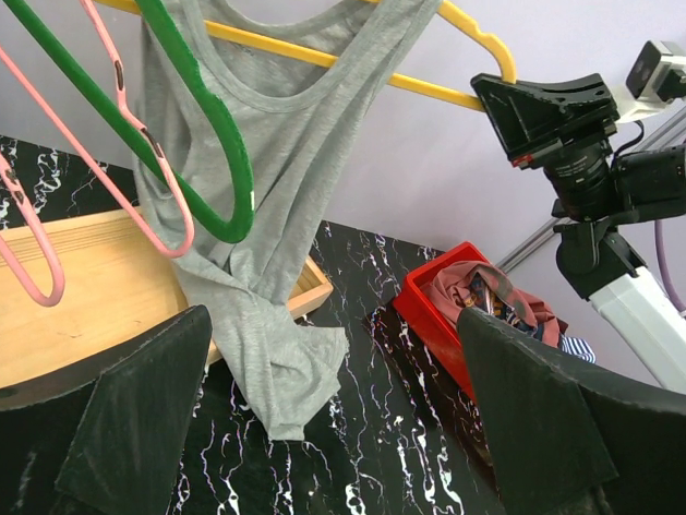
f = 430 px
- Report the depth value at the spot at pixel x=325, y=180.
A. 1.873 m
B. 0.265 m
C. 0.509 m
D. 0.976 m
- C.
- Report the depth value at the spot at pixel x=400, y=309.
A. 0.804 m
B. 1.198 m
C. 0.362 m
D. 0.540 m
- A.
- Report the depth value at the spot at pixel x=346, y=106.
A. 0.267 m
B. 0.454 m
C. 0.772 m
- B.
